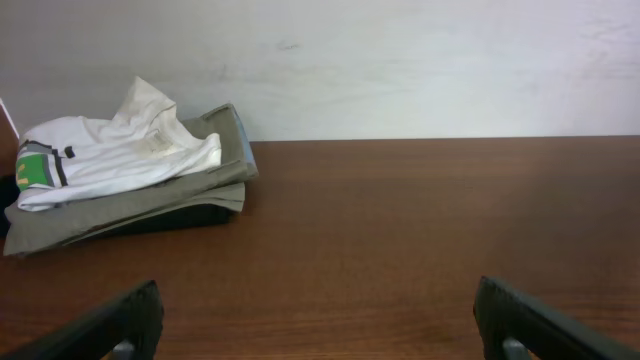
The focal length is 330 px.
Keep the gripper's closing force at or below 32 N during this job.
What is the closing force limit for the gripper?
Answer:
32 N
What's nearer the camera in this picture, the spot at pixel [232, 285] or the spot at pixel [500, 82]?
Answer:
the spot at pixel [232, 285]
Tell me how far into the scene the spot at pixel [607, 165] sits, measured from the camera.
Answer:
532 mm
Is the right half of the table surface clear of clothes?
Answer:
Yes, it is clear.
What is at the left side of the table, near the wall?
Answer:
It is a small pile of folded fabric with a white piece on top.
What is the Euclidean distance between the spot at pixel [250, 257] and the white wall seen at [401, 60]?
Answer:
414 mm
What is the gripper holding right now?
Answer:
Nothing, it is empty.
